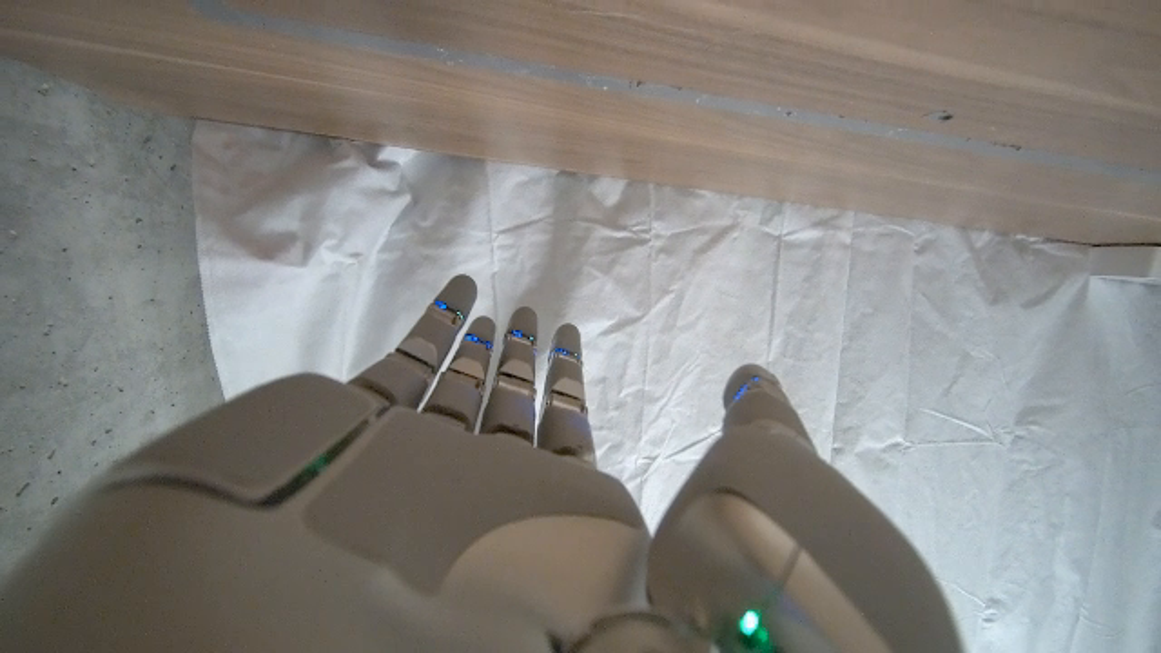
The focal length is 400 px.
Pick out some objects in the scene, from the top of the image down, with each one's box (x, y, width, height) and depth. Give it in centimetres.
light wooden board: [0, 0, 1161, 243], 20.5 cm
white fabric sheet: [194, 123, 967, 530], 64.5 cm

